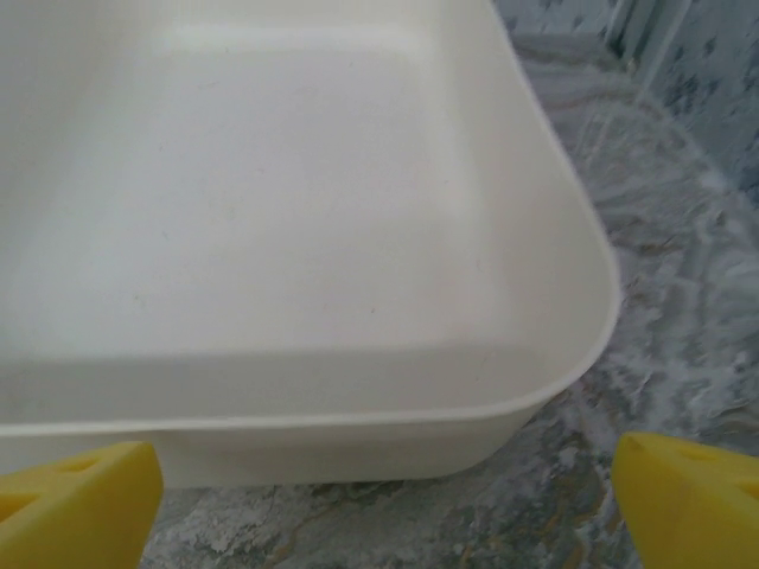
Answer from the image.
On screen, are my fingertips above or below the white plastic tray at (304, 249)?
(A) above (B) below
B
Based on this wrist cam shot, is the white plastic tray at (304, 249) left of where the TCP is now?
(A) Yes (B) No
A
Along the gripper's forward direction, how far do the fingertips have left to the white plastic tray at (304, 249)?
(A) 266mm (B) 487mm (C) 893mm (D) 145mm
D
